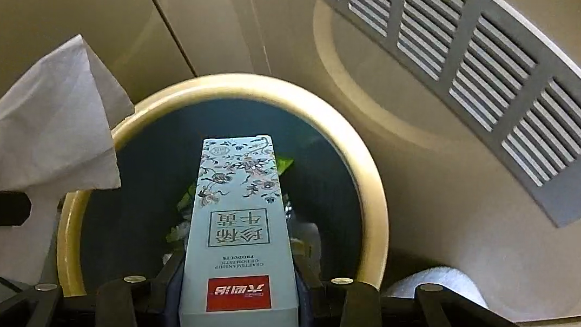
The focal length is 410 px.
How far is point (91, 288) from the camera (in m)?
0.367
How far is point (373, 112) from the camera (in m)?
0.289
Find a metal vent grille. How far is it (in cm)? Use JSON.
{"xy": [506, 80], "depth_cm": 14.4}
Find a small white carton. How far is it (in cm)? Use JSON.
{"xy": [238, 298], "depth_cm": 11.7}
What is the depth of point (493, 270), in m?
0.258
